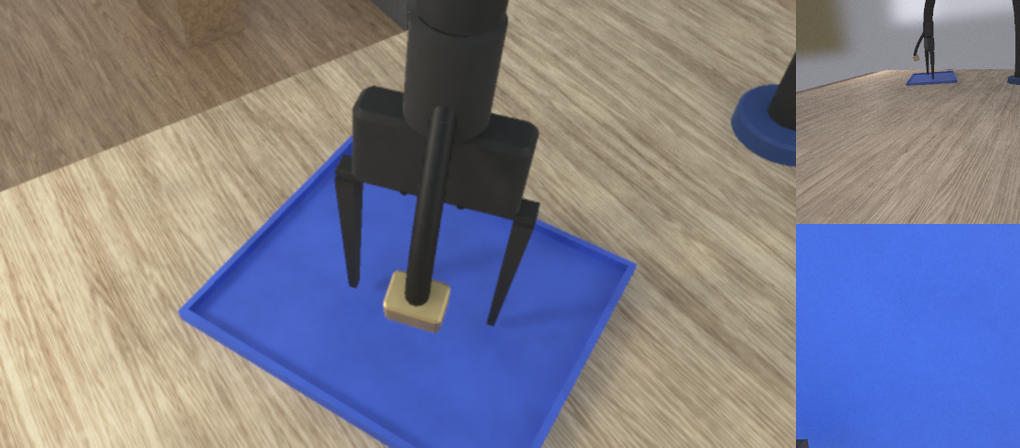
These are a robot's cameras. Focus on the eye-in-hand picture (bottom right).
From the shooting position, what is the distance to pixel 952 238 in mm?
86

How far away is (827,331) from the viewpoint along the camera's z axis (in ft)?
0.317

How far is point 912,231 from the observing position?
0.087 meters

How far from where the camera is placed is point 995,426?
102mm

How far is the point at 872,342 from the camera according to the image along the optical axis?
9.7cm

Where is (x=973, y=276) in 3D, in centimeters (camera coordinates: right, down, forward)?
(1.6, -1.5, 8.9)

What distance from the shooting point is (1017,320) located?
9.1 centimetres

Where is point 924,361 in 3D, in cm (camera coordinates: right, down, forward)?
(0.5, 0.7, 9.7)

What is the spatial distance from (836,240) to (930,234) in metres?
0.022

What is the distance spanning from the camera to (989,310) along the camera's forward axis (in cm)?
9.1

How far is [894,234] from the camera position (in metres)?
0.087

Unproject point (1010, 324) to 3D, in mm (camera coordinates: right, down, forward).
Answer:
(27, -3, 92)

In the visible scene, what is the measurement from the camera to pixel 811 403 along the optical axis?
0.104 metres
